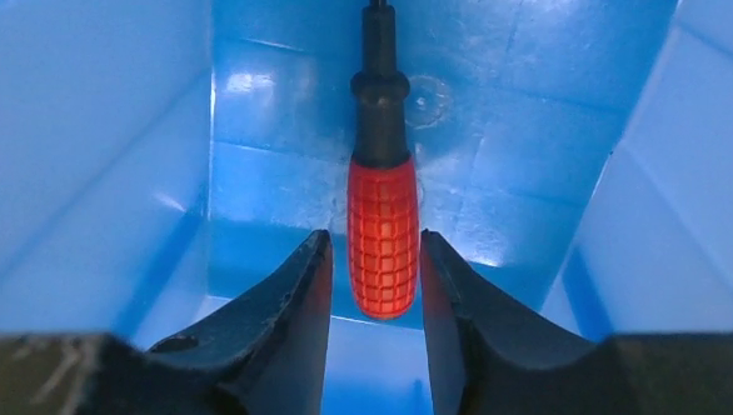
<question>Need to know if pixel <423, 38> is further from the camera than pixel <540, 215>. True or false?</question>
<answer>False.</answer>
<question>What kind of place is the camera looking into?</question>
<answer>It is looking down into a blue, smooth-sided container.</answer>
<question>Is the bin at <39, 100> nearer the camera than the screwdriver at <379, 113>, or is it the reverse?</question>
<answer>The bin.</answer>
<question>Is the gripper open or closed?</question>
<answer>Open, at least partly</answer>
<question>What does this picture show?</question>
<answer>A tool with a red and black handle lies in a blue container, with two dark gripper fingers on either side of the handle's red end.</answer>
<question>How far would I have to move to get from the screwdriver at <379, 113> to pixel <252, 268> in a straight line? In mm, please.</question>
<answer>81 mm.</answer>
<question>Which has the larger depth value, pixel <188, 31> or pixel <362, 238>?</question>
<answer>Pixel <362, 238>.</answer>
